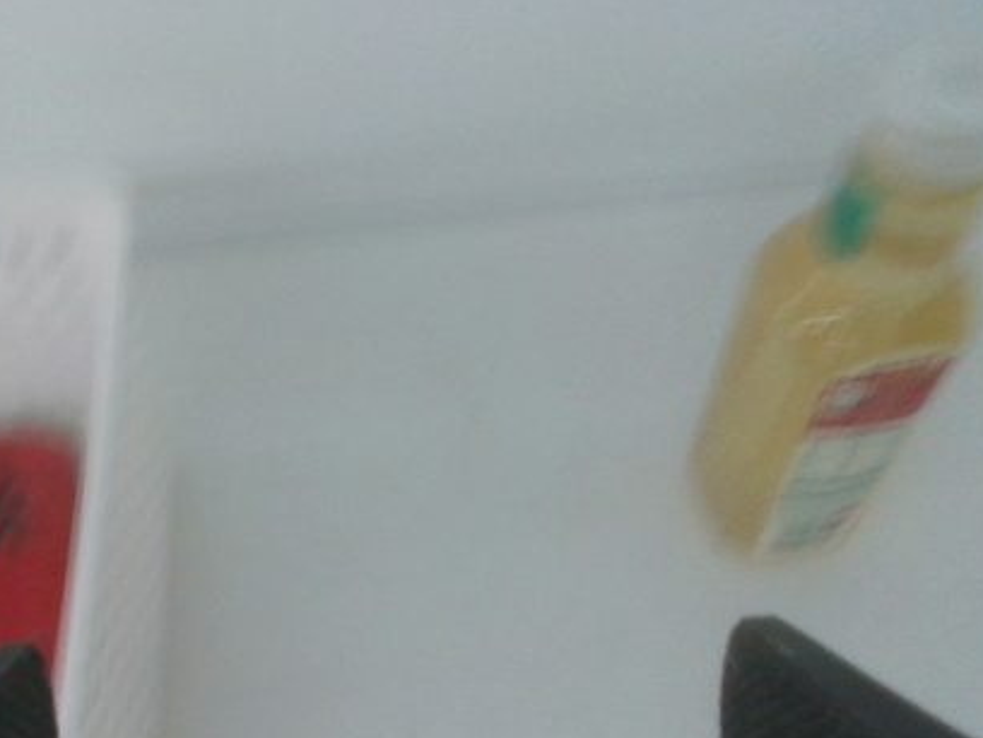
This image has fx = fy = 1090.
side offset the bottle at 854,321: right by 6 inches
axial distance tip to the bottle at 854,321: 9 inches
